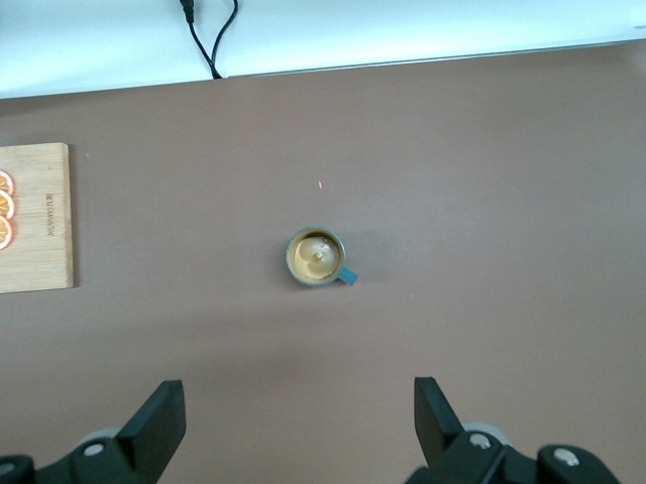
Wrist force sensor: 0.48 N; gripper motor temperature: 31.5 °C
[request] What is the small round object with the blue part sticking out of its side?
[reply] It is a cup with a blue handle.
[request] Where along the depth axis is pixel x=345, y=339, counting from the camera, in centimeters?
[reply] 61.9 cm.
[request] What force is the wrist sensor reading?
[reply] The wrist force sensor reads 0.48 N.
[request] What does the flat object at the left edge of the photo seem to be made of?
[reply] It seems to be made of light-coloured wood.
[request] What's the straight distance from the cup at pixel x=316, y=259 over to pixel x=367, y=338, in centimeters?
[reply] 14.9 cm.
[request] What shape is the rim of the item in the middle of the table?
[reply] Round, like a circle
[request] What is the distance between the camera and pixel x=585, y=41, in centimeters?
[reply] 63.6 cm.
